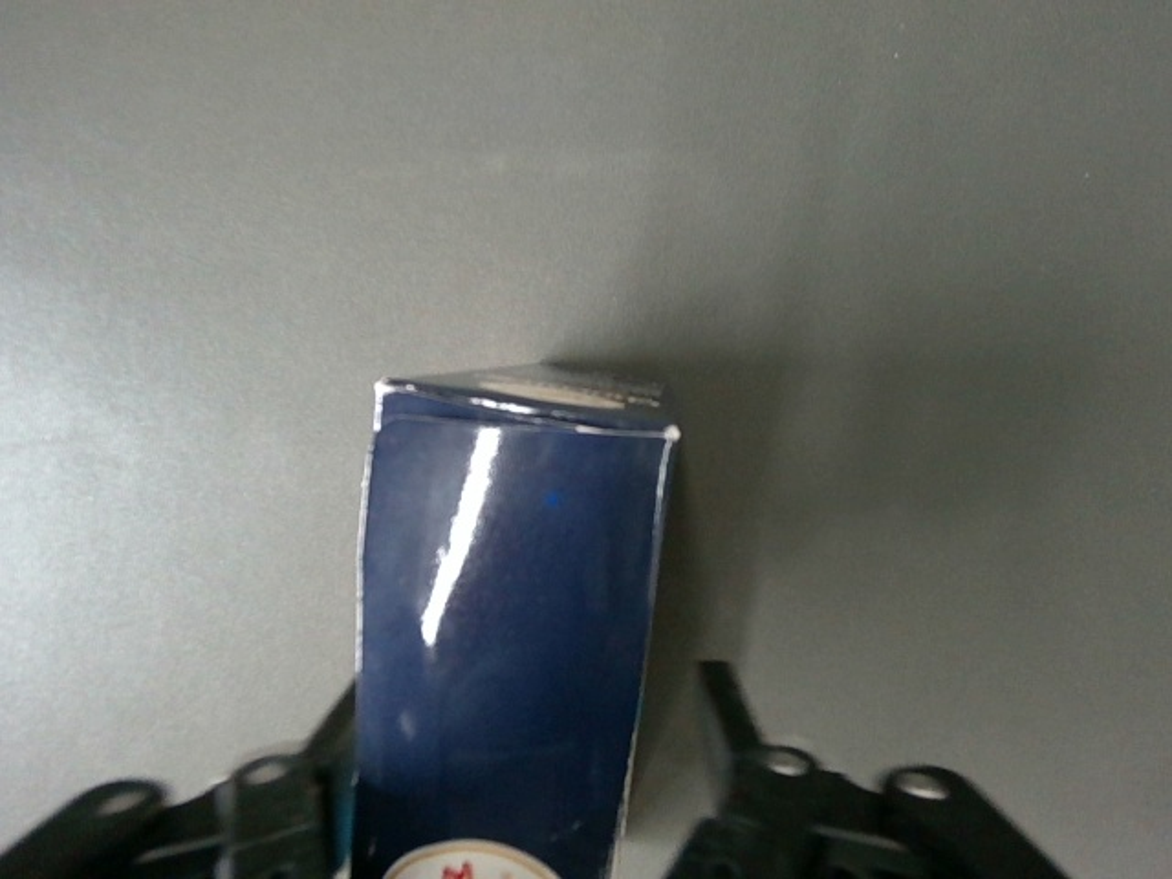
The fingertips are 2.4 inches off the table.
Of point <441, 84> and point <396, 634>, point <441, 84> is lower.
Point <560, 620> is 5.0 inches above the table.
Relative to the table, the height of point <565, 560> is 5.0 inches.
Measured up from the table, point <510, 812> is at 5.0 inches.
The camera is 8.4 inches above the table.
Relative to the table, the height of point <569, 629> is 4.9 inches.
